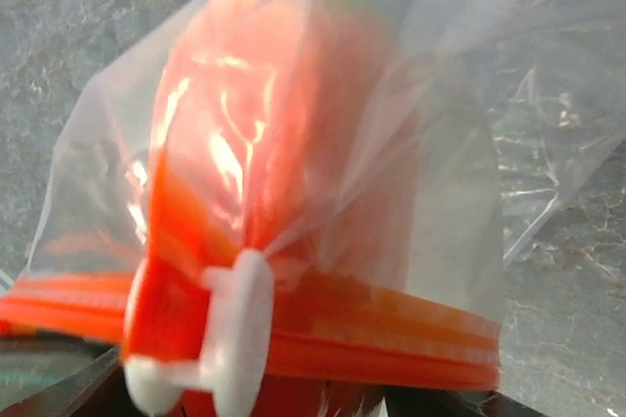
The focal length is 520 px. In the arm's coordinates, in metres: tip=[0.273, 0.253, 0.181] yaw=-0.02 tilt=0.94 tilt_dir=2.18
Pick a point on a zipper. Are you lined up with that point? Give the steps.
Zipper: pixel (380, 339)
Where the gripper would land if lowered straight down: (458, 272)
Error right in the picture: about 0.052 m (as if seen from straight overhead; perspective puts the point's pixel left of the landing spot)
Error up in the picture: about 0.016 m (as if seen from straight overhead; perspective puts the point's pixel below the landing spot)
Picture right, in the arm's axes = (cos(yaw), sin(yaw)) = (cos(-0.02), sin(-0.02)) = (1.000, -0.020)
Picture up, in the arm's axes = (-sin(yaw), cos(yaw)) = (0.020, 1.000)
Move = error right * picture right + error up * picture up = 0.052 * (1.000, -0.020) + 0.016 * (0.020, 1.000) = (0.052, 0.015) m
Goal = tip + move = (0.273, 0.253) + (0.052, 0.015) = (0.325, 0.268) m
Distance to move = sqrt(0.052^2 + 0.015^2) = 0.054 m
Lined up (within 0.02 m)? 0.054 >= 0.02, so no
